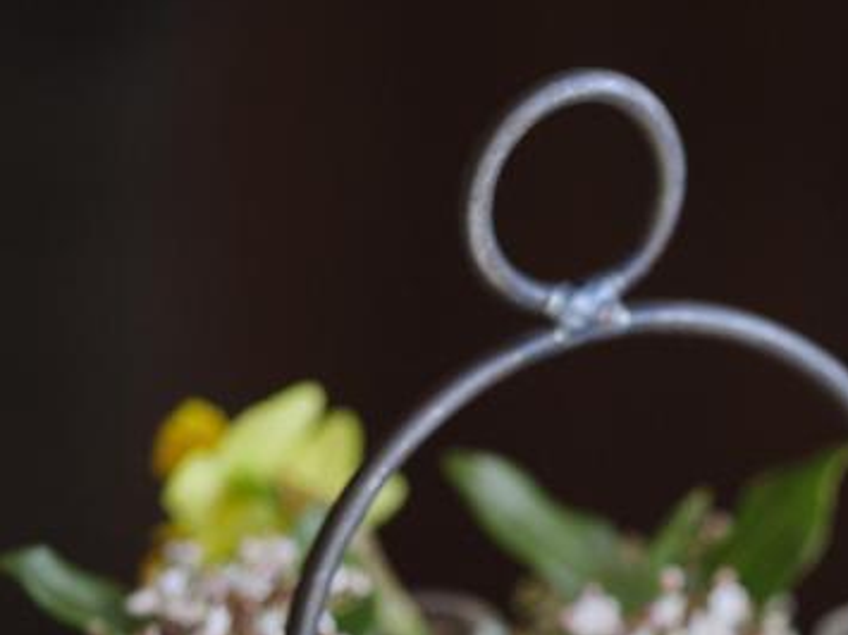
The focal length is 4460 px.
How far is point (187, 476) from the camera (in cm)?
96.0
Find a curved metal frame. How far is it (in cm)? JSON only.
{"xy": [545, 344], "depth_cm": 84.8}
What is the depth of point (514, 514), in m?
1.014
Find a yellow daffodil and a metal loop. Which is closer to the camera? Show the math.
Yellow daffodil: pixel (266, 471), depth ≈ 97.0 cm
Metal loop: pixel (603, 282), depth ≈ 85.4 cm
Comparison: 85.4 < 97.0
Closer: metal loop
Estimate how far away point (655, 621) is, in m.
0.973
